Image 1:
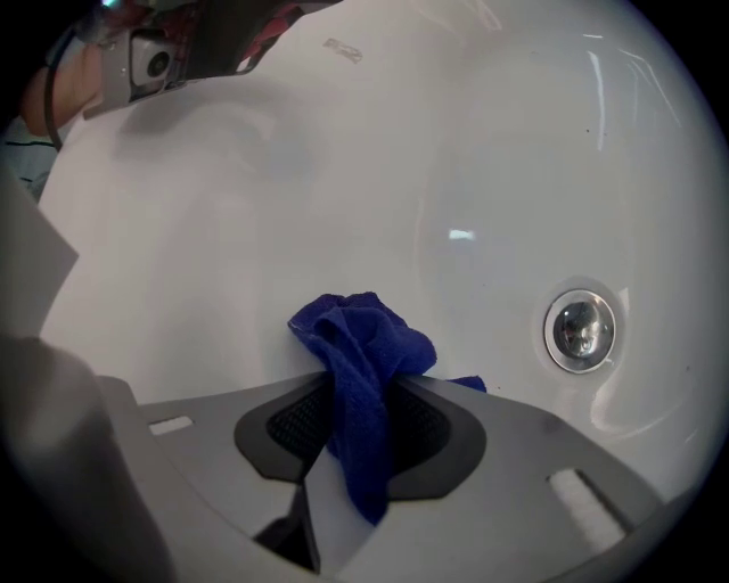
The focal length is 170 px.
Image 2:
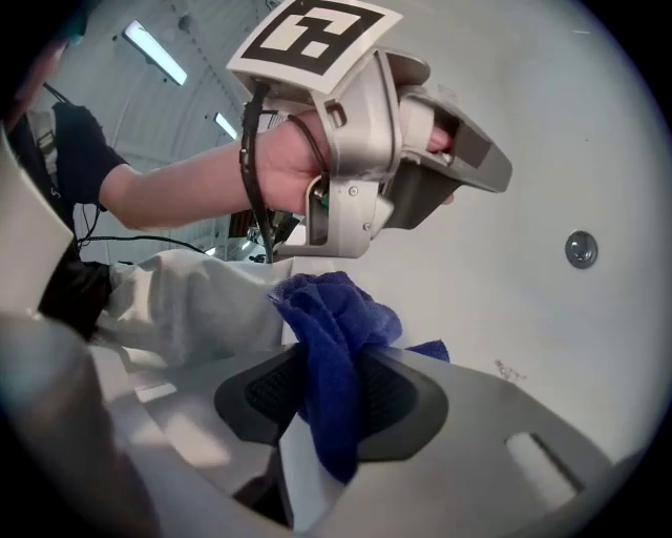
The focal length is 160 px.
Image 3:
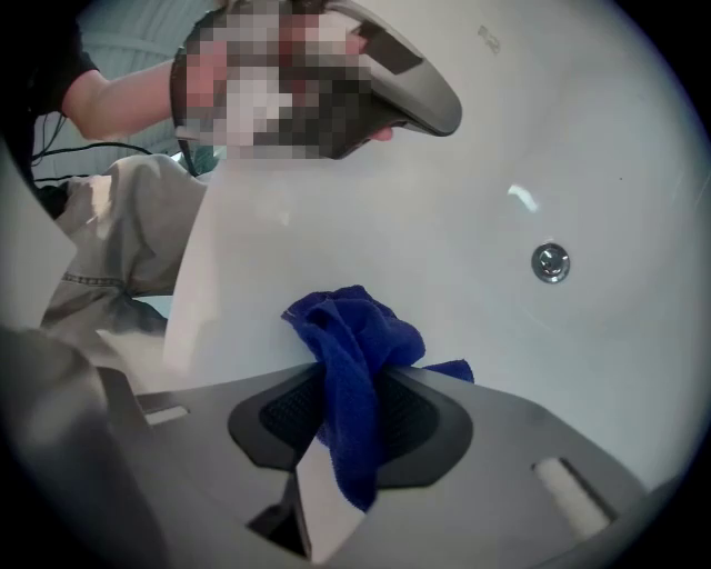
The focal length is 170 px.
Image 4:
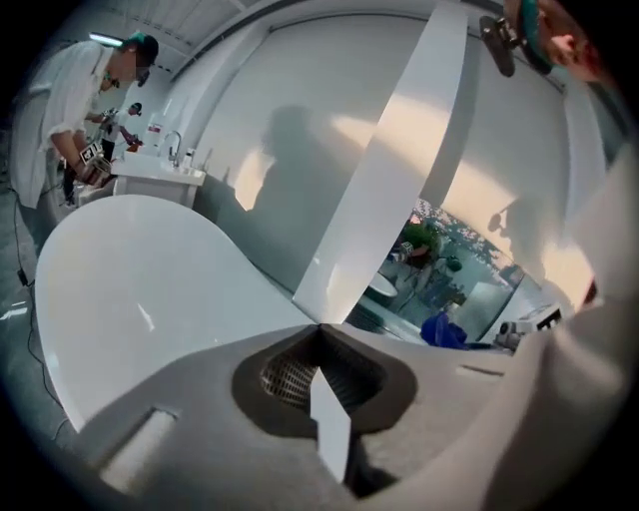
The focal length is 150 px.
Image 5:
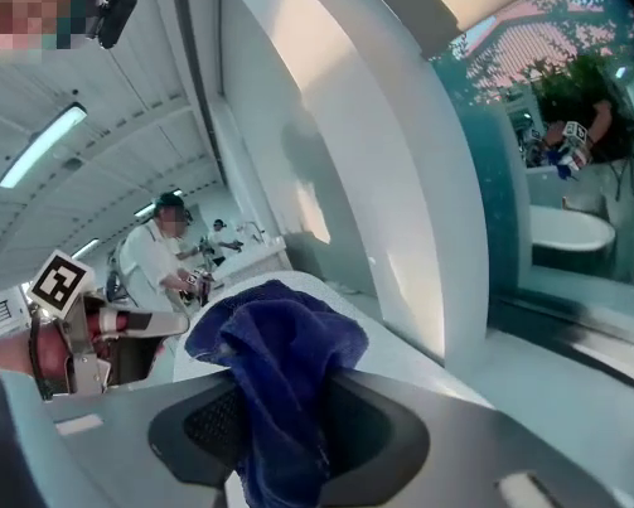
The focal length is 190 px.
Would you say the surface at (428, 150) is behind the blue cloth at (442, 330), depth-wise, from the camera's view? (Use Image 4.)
Yes.
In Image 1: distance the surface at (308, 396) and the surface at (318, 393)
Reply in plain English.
As the crow flies, the surface at (308, 396) to the surface at (318, 393) is 0.8 centimeters.
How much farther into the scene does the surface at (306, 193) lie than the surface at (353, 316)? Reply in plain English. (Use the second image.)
The additional distance from the camera to the surface at (306, 193), beyond the surface at (353, 316), is 3.6 centimeters.
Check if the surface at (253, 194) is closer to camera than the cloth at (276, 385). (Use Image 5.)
No.
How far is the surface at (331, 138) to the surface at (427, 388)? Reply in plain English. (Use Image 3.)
The vector from the surface at (331, 138) to the surface at (427, 388) has a length of 16.6 centimeters.
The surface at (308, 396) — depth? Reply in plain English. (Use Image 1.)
Relative to the camera, the surface at (308, 396) sits at a depth of 7.0 centimeters.
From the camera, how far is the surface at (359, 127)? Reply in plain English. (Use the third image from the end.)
Relative to the camera, the surface at (359, 127) sits at a depth of 9.3 centimeters.
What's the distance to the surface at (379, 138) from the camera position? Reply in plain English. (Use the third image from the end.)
The surface at (379, 138) is at a depth of 10.7 centimeters.
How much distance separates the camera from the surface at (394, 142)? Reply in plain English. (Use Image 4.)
The camera is separated from the surface at (394, 142) by 35.5 centimeters.
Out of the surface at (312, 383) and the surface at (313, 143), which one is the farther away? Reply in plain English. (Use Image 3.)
Of the pair the surface at (312, 383) and the surface at (313, 143), the one farther out is the surface at (313, 143).
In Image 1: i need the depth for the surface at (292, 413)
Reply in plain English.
The z-distance from the camera to the surface at (292, 413) is 6.0 centimeters.
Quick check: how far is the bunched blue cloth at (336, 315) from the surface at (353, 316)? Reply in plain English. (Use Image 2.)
Between the bunched blue cloth at (336, 315) and the surface at (353, 316), the distance is 0.8 centimeters.
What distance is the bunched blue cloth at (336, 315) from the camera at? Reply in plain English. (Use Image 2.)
Seen from the camera, the bunched blue cloth at (336, 315) lies at a depth of 7.6 centimeters.
